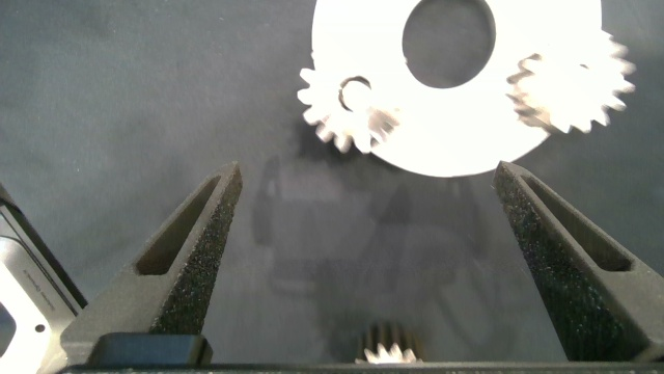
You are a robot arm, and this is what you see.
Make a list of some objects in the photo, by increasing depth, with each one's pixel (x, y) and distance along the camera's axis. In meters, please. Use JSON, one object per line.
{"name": "white plastic gear", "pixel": [575, 83], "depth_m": 0.136}
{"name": "white plastic gear", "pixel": [344, 110], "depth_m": 0.171}
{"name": "white ring plate", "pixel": [471, 127], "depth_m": 0.175}
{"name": "white plastic gear", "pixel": [394, 355], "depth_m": 0.189}

